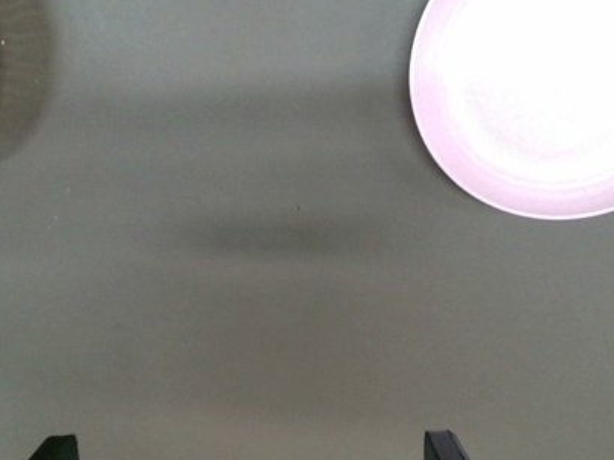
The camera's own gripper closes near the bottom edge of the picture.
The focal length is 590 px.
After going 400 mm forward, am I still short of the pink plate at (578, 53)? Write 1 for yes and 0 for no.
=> 0
